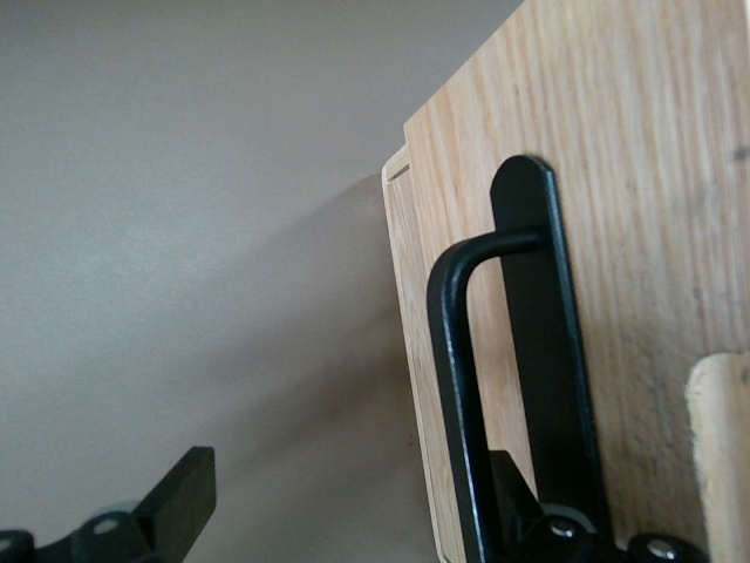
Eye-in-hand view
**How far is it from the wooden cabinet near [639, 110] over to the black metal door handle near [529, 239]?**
4.4 centimetres.

